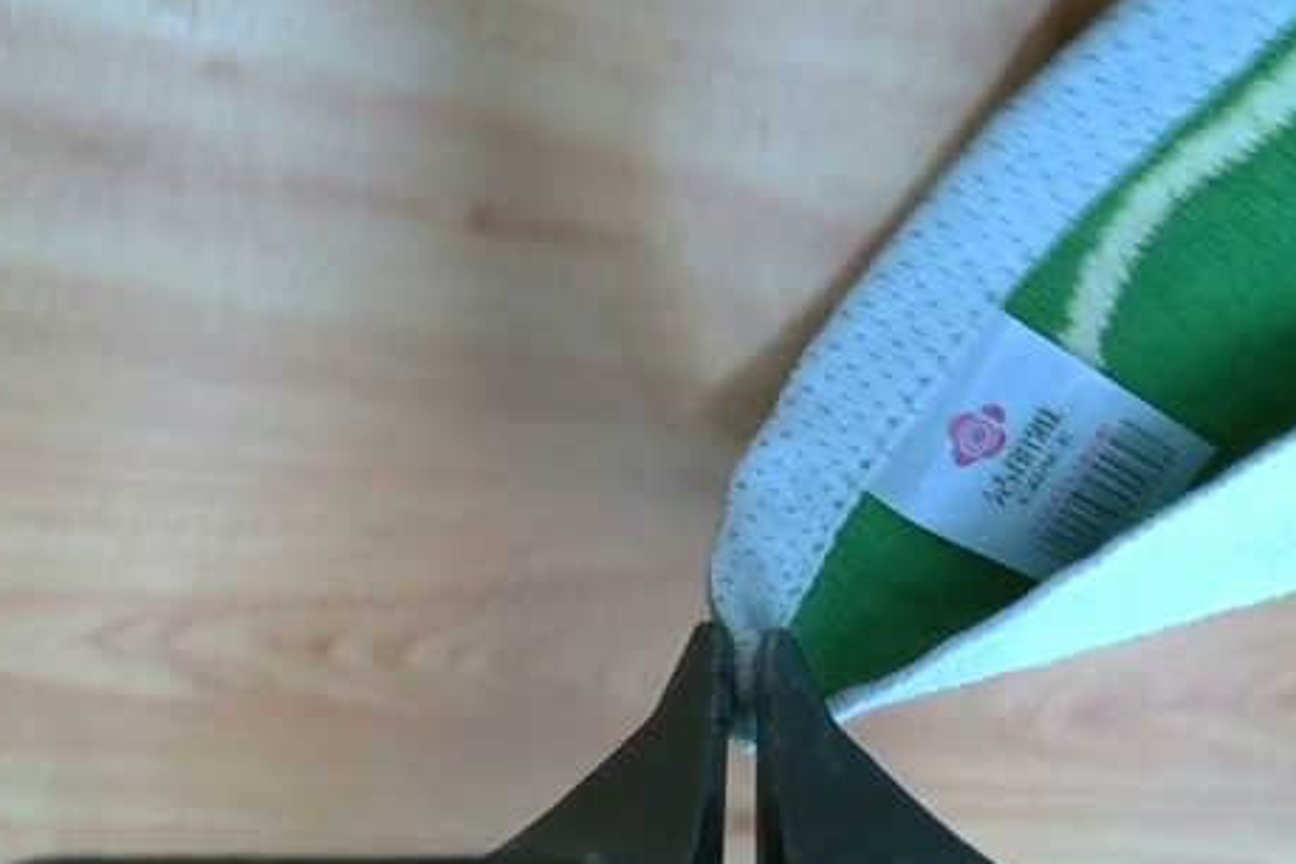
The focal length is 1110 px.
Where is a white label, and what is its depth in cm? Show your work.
Pixel: (1032, 461)
Edges: (986, 555), (1103, 376)
Size in the image = sqrt((1103 - 986)^2 + (555 - 376)^2) = 214 px
Actual size: about 3.1 cm
Depth = focal length * actual size / size in the image = 1110 * 3.1 / 214 = 16.1 cm
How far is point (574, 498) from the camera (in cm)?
15.9
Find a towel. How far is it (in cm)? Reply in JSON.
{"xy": [1257, 314], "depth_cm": 14.9}
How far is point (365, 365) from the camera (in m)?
0.136
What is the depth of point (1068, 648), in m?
0.173
